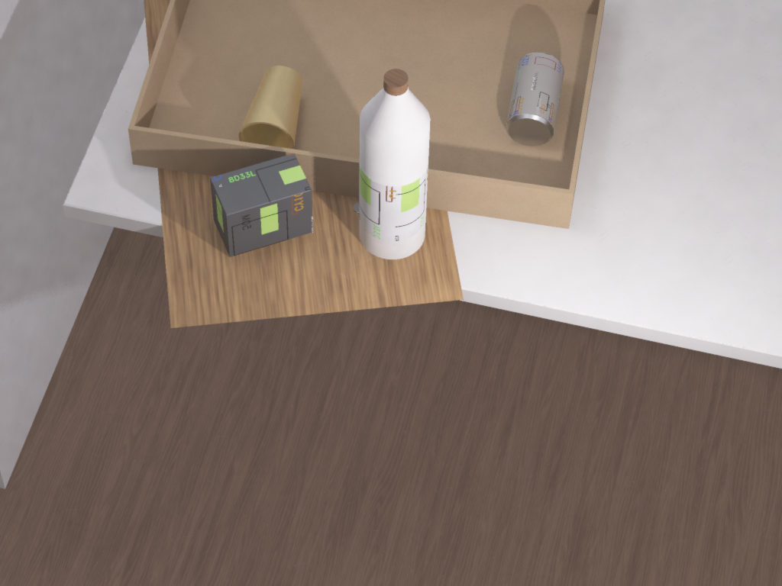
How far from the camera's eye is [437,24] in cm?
298.9

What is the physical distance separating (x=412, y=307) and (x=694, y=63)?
924 mm

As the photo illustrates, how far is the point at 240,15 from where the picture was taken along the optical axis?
2.99 metres

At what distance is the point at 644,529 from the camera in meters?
3.46

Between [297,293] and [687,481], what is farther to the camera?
[687,481]

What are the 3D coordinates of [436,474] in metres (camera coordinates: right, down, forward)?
(0.077, 0.307, 3.514)

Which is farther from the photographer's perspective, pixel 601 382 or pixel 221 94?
pixel 601 382

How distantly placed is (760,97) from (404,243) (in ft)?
1.91

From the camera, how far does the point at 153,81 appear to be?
2.85 m

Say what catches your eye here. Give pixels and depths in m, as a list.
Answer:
- box (262, 204): 2.681 m
- cup (274, 109): 2.795 m

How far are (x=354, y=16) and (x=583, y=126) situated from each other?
414mm

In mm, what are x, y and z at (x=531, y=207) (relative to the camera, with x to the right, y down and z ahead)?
(187, -114, 2756)

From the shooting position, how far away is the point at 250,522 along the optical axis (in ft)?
11.34

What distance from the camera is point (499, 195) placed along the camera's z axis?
2.75 metres

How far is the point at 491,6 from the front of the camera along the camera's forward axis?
9.880 ft

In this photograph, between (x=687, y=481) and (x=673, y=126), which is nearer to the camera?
(x=673, y=126)

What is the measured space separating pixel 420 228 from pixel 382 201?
95mm

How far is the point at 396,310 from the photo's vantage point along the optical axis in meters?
3.71
